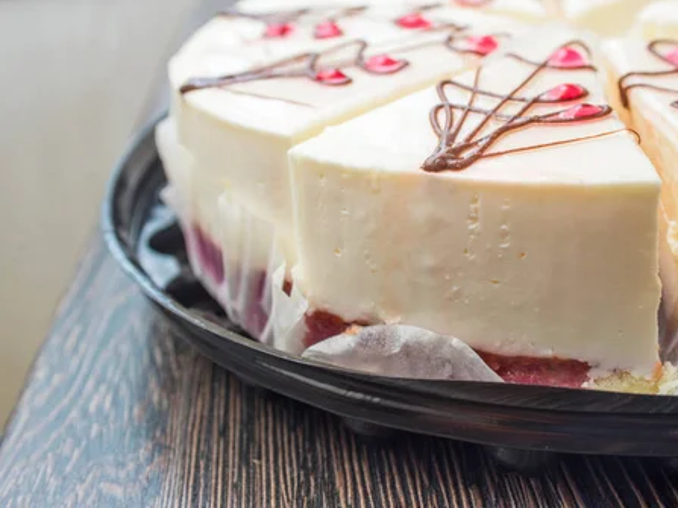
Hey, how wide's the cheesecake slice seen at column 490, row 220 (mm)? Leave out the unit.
80
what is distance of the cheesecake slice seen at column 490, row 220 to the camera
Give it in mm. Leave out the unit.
291
